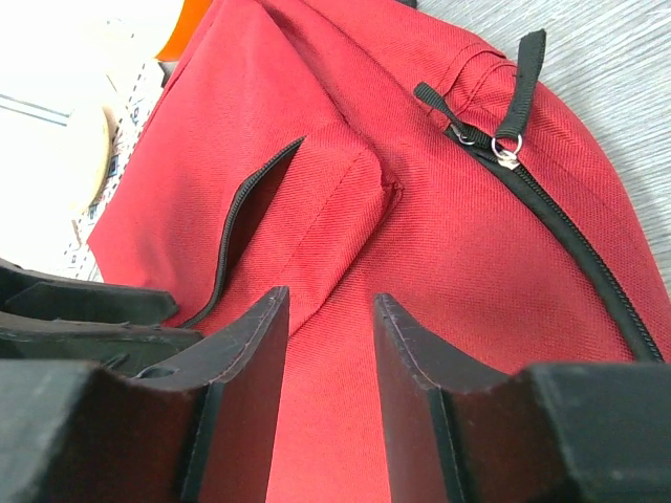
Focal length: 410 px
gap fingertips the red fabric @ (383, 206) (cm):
4.7
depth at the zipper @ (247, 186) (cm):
18.6
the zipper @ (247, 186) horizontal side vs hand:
left
